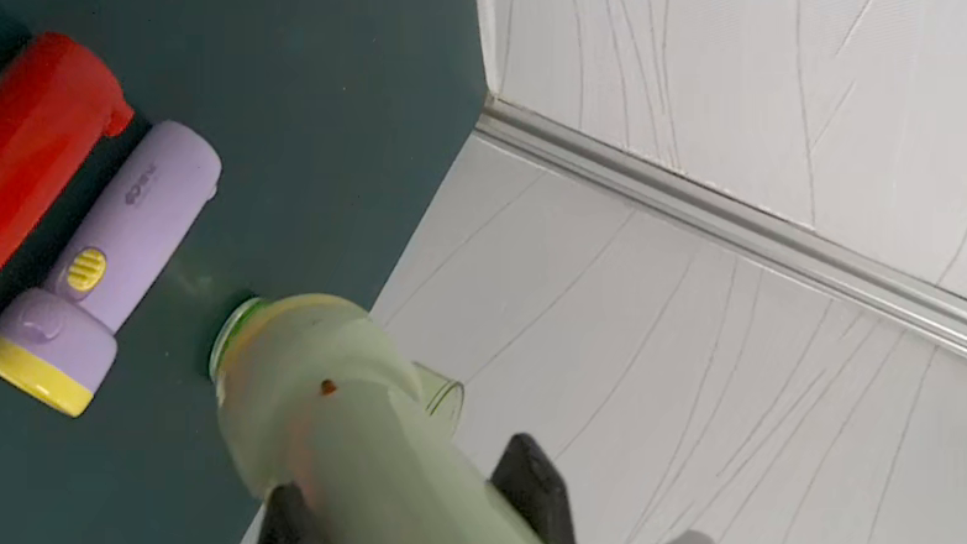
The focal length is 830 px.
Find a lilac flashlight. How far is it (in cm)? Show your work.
Position in the image: (46, 344)
Endpoints: (24, 389), (182, 126)
Span in the image = sqrt((182 - 24)^2 + (389 - 126)^2) = 307 px
True span: about 11.8 cm
Distance = focal length * true span / span in the image = 830 * 11.8 / 307 = 31.9 cm
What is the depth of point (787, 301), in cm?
73.2
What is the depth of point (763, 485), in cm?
68.1
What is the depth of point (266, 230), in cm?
49.8
